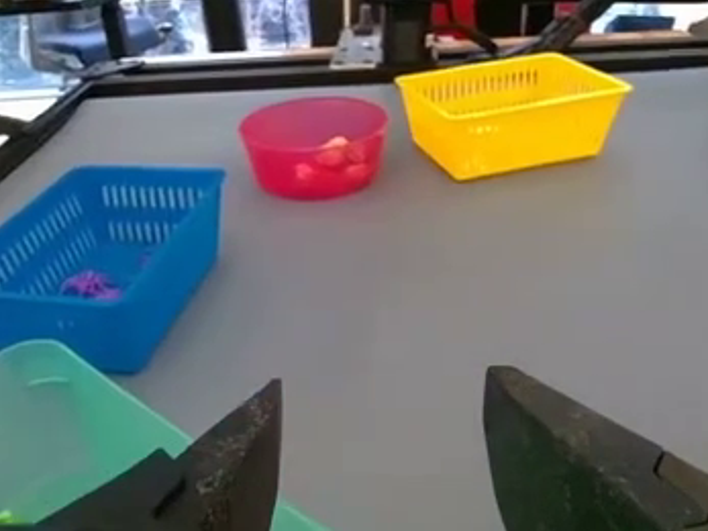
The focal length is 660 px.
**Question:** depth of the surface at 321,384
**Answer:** It's about 0.328 meters away.

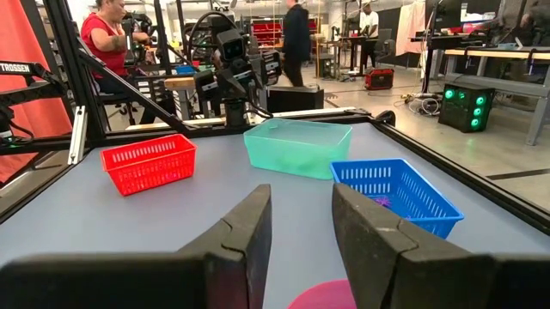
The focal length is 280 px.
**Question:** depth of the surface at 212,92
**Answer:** It's about 0.581 meters away.

